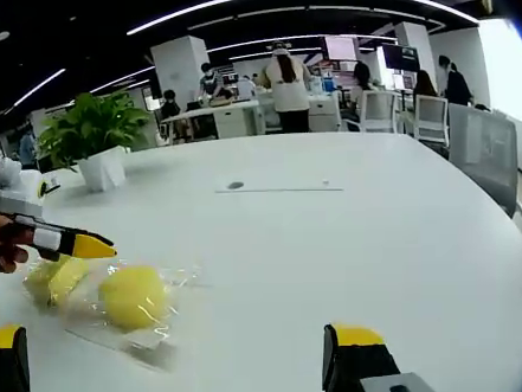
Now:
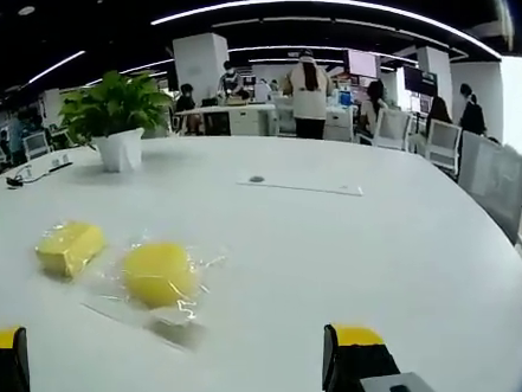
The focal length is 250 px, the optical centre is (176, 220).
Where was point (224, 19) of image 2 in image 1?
[199, 21]
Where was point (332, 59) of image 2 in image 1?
[310, 47]
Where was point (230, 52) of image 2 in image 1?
[209, 53]
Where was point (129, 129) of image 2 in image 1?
[108, 148]
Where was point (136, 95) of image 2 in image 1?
[111, 113]
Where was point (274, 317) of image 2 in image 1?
[248, 333]
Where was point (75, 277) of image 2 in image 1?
[60, 305]
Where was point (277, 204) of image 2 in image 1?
[256, 209]
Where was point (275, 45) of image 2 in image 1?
[253, 40]
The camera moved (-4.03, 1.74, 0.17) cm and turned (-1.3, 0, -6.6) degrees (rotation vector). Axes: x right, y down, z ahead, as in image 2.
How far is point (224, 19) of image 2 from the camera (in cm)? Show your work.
Match in image 1: (199, 21)
Lens distortion: too large to triangulate
Estimated depth ~ 386.8 cm
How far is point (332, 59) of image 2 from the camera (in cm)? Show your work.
Match in image 1: (310, 47)
Lens distortion: too large to triangulate
Estimated depth ~ 454.9 cm
